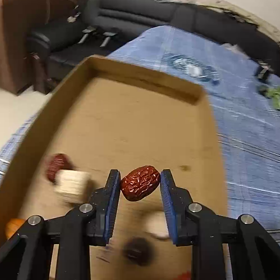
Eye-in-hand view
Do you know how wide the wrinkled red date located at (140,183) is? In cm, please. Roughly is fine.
I'd say 2 cm.
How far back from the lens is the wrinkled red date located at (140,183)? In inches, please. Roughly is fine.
Roughly 4 in.
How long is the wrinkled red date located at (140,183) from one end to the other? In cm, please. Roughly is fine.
Approximately 3 cm.
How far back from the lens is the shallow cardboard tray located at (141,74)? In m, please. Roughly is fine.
Looks like 0.27 m.
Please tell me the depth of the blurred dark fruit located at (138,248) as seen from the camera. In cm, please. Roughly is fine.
I'd say 12 cm.
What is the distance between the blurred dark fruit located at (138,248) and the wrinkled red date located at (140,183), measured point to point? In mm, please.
About 62 mm apart.
